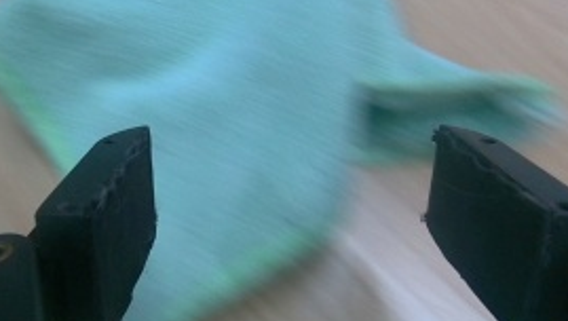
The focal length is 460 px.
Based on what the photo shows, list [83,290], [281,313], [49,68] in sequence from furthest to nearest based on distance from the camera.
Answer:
[49,68]
[281,313]
[83,290]

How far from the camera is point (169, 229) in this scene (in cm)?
15.6

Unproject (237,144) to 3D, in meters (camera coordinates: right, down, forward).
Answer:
(-0.017, -0.006, 0.164)

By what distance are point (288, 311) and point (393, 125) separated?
0.08 metres

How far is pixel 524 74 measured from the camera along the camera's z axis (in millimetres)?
182

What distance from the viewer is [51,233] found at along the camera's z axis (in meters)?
0.07

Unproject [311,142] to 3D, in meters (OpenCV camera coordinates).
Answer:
(0.009, -0.006, 0.162)

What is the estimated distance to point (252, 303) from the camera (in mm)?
147

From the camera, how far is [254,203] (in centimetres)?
15.9

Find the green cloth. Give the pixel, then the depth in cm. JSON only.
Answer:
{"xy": [218, 89], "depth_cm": 16.8}

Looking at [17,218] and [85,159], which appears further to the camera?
[17,218]

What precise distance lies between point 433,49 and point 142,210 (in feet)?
0.47

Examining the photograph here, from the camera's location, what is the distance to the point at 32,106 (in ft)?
0.55

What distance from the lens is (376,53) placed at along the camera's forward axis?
0.17 metres

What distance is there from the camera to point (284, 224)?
0.513 ft

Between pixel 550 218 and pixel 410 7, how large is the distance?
0.15 m
